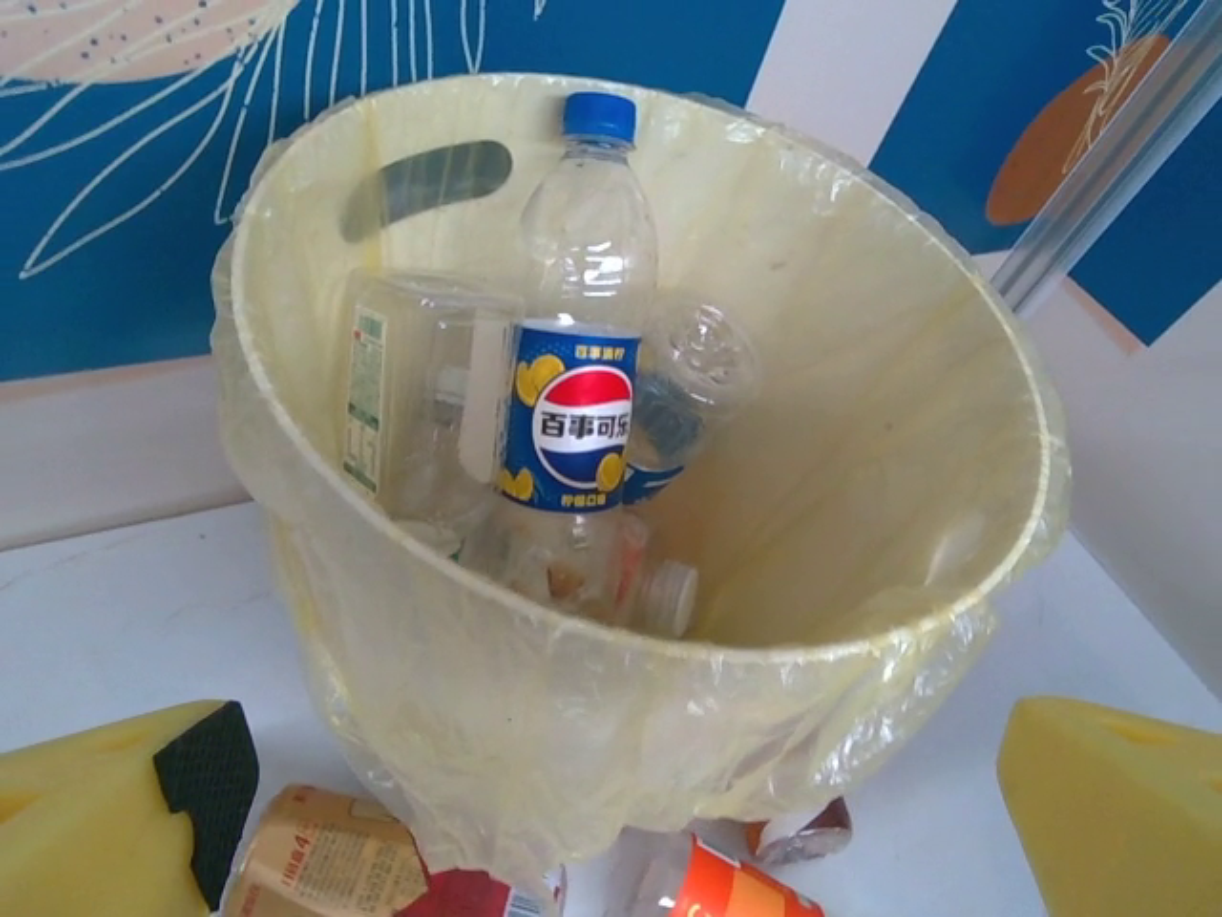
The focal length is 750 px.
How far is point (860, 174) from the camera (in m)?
0.32
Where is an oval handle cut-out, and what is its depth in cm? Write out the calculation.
Pixel: (430, 186)
Endpoints: (412, 156), (431, 208)
Size in the image = √((431 - 412)² + (208 - 156)²) = 55 px
Actual size ≈ 2.4 cm
Distance from the camera = focal length · actual size / size in the image = 750 · 2.4 / 55 = 32.7 cm
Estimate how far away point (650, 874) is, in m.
0.36
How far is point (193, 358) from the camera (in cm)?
38.7
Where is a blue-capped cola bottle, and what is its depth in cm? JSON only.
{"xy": [577, 365], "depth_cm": 30.5}
